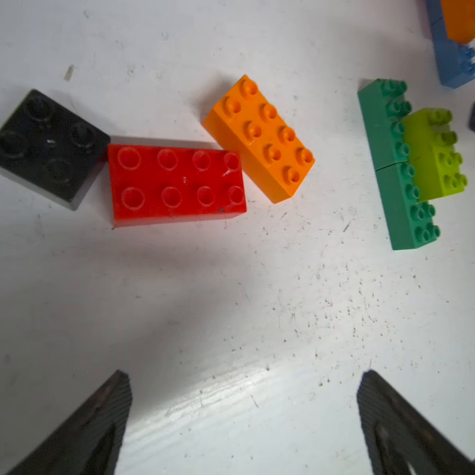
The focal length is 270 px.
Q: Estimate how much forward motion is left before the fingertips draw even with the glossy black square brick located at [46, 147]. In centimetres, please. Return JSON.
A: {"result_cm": 4.4}
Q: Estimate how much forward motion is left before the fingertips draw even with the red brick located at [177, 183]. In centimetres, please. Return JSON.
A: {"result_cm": 6.0}
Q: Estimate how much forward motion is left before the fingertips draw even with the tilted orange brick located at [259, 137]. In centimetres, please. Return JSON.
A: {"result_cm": 8.9}
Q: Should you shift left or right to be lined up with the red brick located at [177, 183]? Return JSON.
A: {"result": "left"}
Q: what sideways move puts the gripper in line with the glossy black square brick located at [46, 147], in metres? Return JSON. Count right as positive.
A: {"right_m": -0.076}
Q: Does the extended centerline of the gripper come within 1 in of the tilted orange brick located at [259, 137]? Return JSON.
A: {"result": false}
